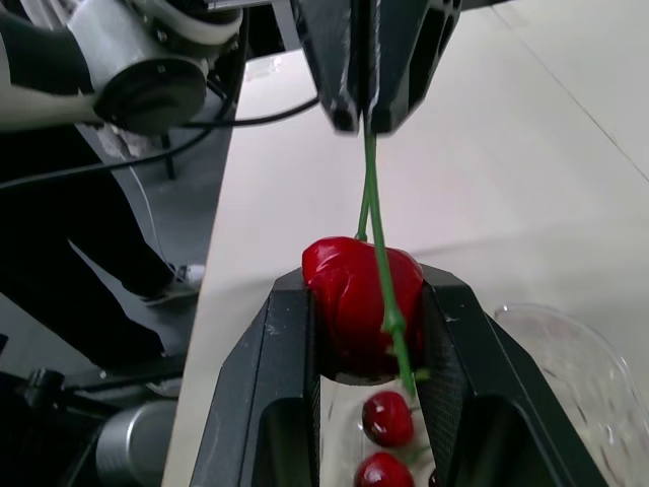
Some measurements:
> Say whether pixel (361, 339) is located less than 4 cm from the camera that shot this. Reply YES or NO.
NO.
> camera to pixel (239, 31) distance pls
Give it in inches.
9.8 in.
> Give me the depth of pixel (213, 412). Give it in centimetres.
5.9 cm.
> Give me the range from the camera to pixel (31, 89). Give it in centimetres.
21.3 cm.
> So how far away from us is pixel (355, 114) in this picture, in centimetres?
6.5 cm.
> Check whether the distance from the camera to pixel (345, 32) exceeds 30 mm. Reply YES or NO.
YES.
